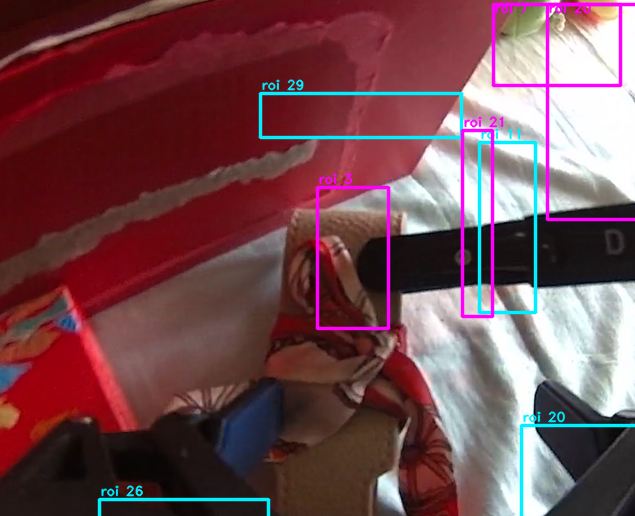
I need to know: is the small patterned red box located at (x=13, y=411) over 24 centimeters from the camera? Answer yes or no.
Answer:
No
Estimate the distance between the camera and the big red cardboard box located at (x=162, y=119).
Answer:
11.0 centimeters
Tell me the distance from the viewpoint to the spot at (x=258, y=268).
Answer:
20.1 centimeters
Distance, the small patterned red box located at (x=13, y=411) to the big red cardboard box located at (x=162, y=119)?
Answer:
9.5 centimeters
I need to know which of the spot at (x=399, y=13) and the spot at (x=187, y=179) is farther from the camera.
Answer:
The spot at (x=187, y=179)
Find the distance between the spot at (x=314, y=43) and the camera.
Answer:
11.4 centimeters
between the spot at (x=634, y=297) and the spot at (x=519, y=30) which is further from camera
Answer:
The spot at (x=519, y=30)
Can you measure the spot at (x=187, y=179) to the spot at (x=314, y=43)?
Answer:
5.2 centimeters
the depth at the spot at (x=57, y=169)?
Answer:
10.4 centimeters
